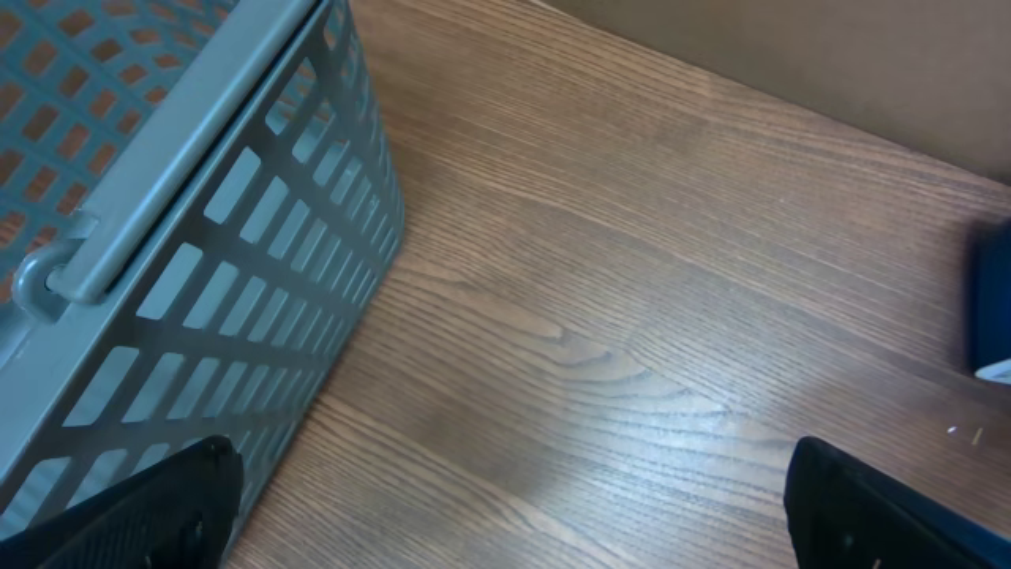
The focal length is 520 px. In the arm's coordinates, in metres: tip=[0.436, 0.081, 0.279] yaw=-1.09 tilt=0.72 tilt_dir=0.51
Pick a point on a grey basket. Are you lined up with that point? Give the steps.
Grey basket: at (195, 291)
Going straight down, the gripper lands at: (514, 437)
Error right in the image: about -0.102 m
Error up in the image: about 0.049 m
Image right, in the arm's axes = (cos(yaw), sin(yaw)) = (cos(-1.09), sin(-1.09)) = (0.462, -0.887)
Image up, in the arm's axes = (-sin(yaw), cos(yaw)) = (0.887, 0.462)
Move = error right * image right + error up * image up = -0.102 * (0.462, -0.887) + 0.049 * (0.887, 0.462) = (-0.004, 0.113) m
Goal = tip + move = (0.436, 0.081) + (-0.004, 0.113) = (0.432, 0.194) m
Length of the move = sqrt((-0.004)^2 + 0.113^2) = 0.113 m
Lined up (within 0.02 m)? 0.113 >= 0.02, so no
